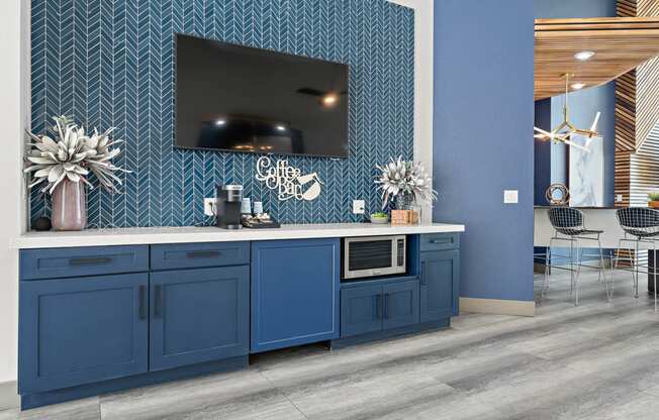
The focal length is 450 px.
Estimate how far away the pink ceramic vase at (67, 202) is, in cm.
258.8
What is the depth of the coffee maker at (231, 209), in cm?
300.2
